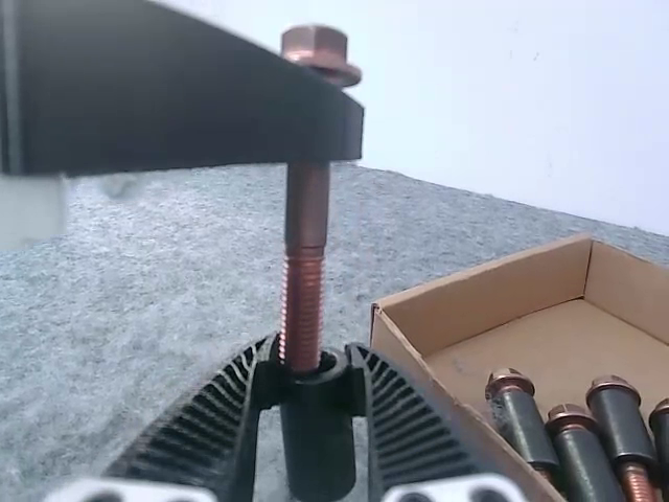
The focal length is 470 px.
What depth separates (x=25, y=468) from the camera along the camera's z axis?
183mm

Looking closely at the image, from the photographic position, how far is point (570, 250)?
0.871 feet

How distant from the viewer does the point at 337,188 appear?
463 mm

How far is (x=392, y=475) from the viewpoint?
8.0 centimetres

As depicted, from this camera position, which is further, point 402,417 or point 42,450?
point 42,450

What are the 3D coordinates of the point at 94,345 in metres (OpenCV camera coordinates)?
(-0.131, 0.049, 0.248)

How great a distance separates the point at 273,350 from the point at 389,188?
356 millimetres

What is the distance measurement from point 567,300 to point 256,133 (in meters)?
0.251

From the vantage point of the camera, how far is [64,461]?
0.186 m

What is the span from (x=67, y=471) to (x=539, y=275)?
0.242m

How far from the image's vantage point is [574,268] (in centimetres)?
27.1

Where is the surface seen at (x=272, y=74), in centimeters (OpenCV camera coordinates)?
(-1.2, -2.8, 7.5)

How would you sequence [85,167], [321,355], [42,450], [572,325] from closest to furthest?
1. [85,167]
2. [321,355]
3. [42,450]
4. [572,325]

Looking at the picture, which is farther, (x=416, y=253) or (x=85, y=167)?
(x=416, y=253)

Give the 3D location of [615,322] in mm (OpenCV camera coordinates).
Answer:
(150, 39, 262)

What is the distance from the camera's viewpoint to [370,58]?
479 millimetres

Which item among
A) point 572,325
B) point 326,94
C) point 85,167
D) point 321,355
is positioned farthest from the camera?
point 572,325

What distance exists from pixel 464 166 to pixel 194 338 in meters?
0.307

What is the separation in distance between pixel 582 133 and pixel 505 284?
202 mm

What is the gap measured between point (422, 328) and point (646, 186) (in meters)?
0.252

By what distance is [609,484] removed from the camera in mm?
157

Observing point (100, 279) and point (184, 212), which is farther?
point (184, 212)

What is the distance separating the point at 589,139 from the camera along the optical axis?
0.382 m
